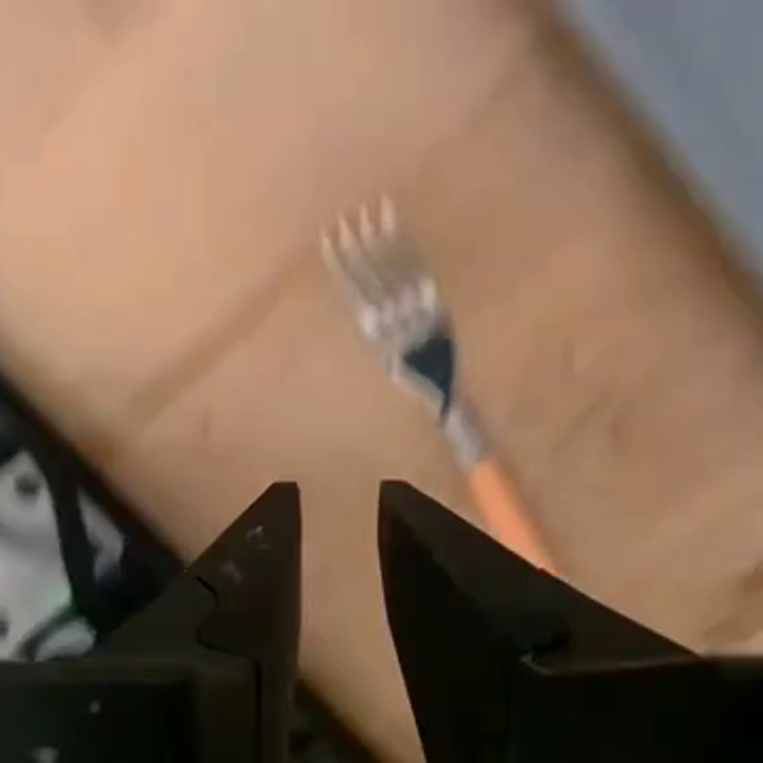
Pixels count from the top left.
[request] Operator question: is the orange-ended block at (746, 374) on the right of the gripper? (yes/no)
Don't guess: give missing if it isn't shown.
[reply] missing
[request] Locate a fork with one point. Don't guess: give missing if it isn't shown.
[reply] (418, 342)
